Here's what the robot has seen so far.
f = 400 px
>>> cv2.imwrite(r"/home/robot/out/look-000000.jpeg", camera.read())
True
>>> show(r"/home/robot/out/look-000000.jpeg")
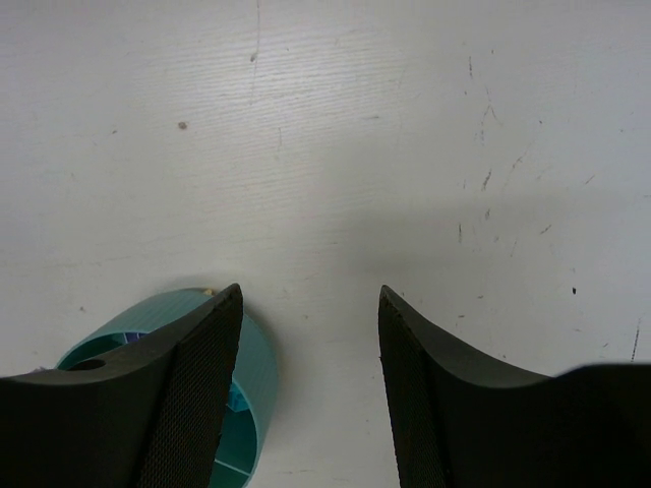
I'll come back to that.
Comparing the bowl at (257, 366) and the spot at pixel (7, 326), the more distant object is the spot at pixel (7, 326).
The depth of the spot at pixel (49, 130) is 12.3 inches.
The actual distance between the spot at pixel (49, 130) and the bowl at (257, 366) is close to 9.8 inches.
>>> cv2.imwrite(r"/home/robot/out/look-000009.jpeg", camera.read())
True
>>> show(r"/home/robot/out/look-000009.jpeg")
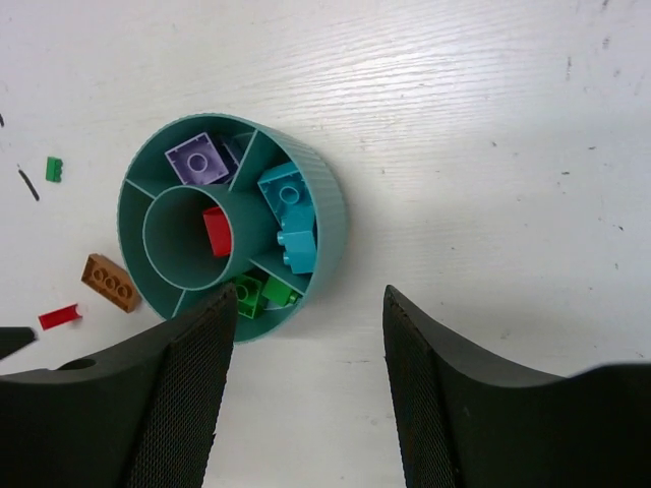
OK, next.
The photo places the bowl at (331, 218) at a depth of 10.1 inches.
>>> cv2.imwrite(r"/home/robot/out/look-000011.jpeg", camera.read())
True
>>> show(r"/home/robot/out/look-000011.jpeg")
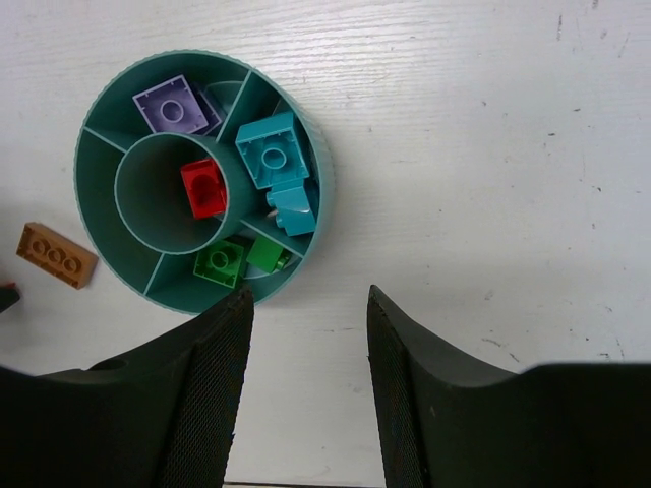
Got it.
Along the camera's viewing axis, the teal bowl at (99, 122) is 9.1 inches out.
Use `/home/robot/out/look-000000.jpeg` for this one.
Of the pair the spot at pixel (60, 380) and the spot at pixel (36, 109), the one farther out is the spot at pixel (36, 109).
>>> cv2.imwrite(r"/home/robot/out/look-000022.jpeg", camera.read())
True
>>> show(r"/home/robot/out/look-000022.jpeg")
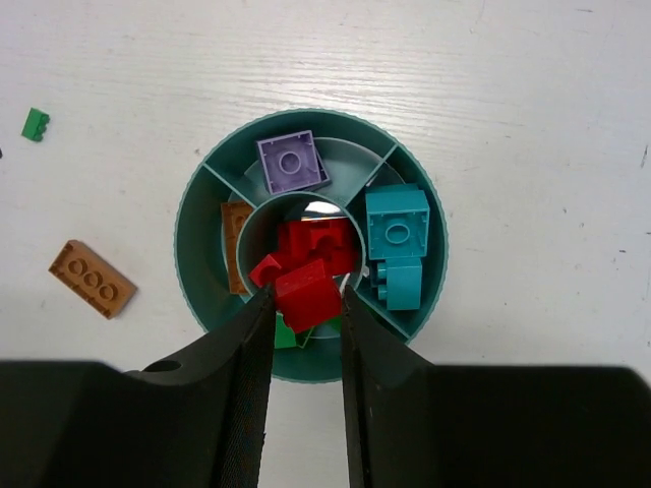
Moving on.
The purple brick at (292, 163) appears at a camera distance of 9.2 inches.
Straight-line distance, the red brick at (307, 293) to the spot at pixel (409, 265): 3.7 inches.
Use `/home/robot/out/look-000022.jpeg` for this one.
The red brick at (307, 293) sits 5.3 inches from the camera.
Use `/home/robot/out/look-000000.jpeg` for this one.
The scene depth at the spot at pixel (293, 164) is 12.0 inches.
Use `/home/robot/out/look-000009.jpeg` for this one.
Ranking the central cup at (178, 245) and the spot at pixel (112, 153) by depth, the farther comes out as the spot at pixel (112, 153).
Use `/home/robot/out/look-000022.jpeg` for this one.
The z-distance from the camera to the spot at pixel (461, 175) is 11.6 inches.
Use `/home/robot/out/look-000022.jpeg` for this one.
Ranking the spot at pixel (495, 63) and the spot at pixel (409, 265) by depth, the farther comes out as the spot at pixel (495, 63).
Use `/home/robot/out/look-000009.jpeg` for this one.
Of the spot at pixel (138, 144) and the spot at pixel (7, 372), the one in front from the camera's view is the spot at pixel (138, 144).
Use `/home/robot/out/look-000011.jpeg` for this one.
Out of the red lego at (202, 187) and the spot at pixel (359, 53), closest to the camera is the red lego at (202, 187).
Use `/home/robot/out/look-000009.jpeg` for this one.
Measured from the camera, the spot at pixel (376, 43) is 11.7 inches away.
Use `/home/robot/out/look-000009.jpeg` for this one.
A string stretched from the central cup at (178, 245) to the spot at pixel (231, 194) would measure 2.1 inches.
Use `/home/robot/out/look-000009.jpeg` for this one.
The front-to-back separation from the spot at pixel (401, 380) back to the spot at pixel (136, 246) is 6.9 inches.
